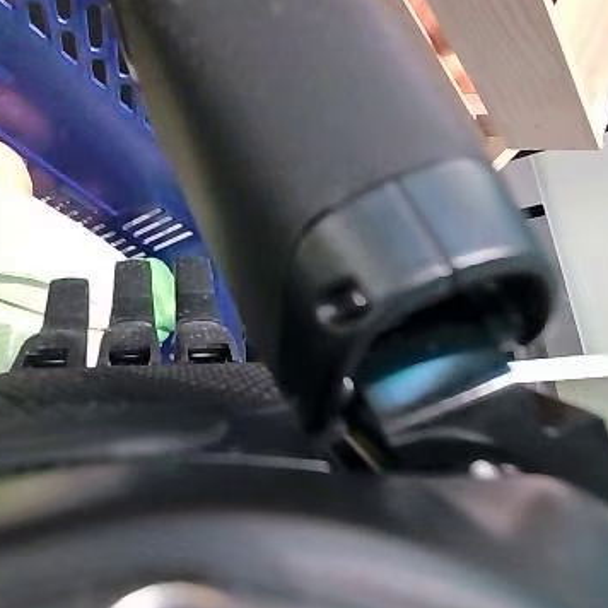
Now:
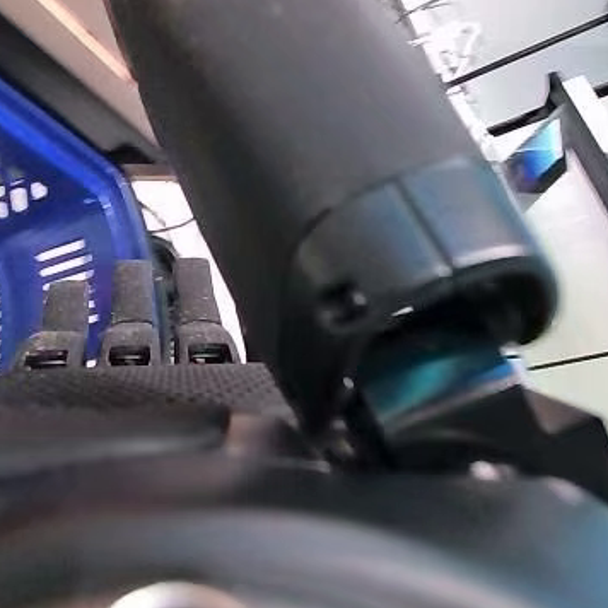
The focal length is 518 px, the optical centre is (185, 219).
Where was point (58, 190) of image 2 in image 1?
hidden
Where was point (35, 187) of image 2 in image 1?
hidden
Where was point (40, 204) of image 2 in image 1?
hidden
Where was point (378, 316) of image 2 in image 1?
on the gripper
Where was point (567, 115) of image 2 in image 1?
out of view
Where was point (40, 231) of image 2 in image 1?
hidden
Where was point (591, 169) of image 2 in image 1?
out of view
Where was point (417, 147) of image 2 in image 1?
on the gripper
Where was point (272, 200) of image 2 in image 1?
on the gripper
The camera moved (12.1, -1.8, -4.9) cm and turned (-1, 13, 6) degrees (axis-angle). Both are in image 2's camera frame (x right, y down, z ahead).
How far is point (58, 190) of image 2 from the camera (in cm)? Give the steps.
In image 1: hidden, so can't triangulate
Depth by eye ≈ 50.4 cm
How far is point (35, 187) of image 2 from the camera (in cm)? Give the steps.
In image 1: hidden, so can't triangulate
Depth by eye ≈ 49.9 cm
